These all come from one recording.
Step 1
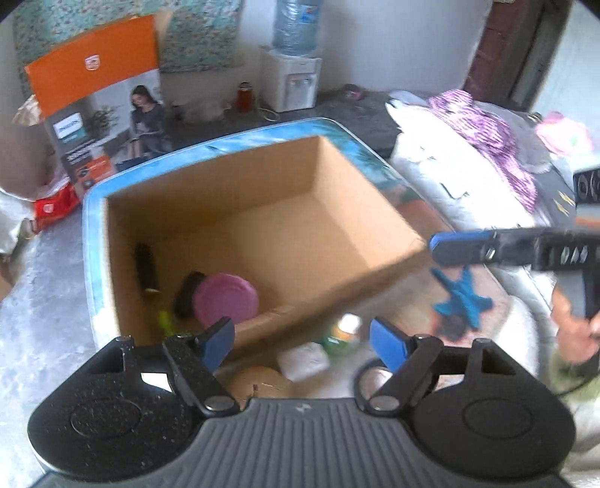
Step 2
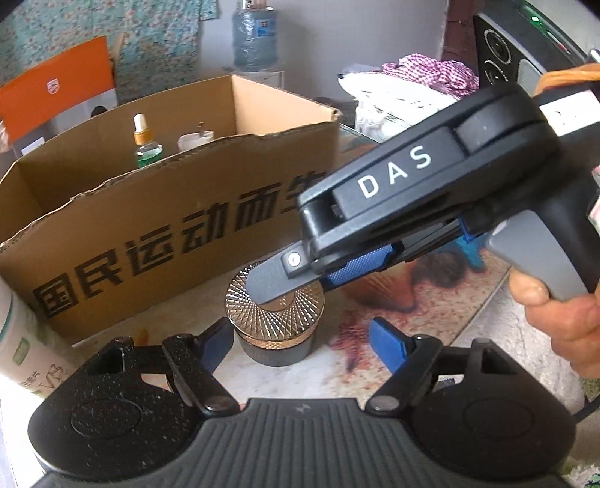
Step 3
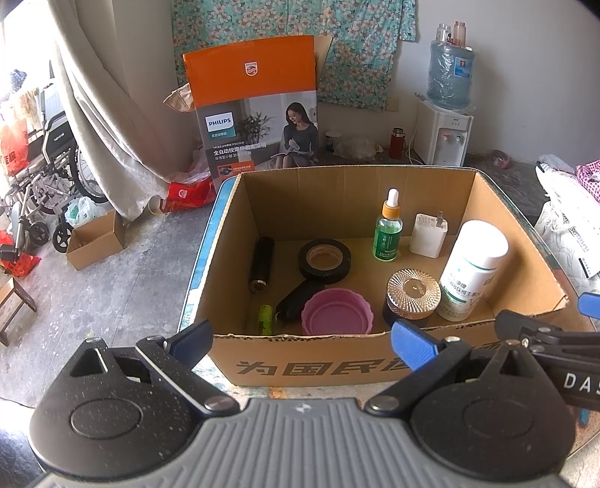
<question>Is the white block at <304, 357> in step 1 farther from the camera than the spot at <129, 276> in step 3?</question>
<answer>no</answer>
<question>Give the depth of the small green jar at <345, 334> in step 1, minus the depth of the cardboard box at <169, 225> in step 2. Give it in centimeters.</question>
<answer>8.5 cm</answer>
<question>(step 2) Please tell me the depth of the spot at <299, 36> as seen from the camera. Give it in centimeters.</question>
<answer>145.4 cm</answer>
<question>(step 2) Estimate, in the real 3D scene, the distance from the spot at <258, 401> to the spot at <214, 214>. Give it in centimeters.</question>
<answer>14.7 cm</answer>
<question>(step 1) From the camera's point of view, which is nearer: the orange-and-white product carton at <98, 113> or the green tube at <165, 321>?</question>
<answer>the green tube</answer>
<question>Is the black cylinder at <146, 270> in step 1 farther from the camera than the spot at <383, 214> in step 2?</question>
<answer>yes</answer>
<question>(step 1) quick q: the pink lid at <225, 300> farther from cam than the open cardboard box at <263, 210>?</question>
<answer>no</answer>
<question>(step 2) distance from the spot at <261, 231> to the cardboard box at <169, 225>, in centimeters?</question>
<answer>7.8 cm</answer>
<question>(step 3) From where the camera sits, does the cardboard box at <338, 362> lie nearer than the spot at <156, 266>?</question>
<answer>yes</answer>
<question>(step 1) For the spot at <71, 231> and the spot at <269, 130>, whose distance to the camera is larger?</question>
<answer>the spot at <71, 231></answer>
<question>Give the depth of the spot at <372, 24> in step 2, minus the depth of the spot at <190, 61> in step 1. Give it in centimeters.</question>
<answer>38.8 cm</answer>
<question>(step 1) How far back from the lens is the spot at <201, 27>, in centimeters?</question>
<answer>107.0 cm</answer>
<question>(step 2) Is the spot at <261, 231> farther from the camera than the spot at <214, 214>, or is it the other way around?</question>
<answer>the spot at <261, 231></answer>
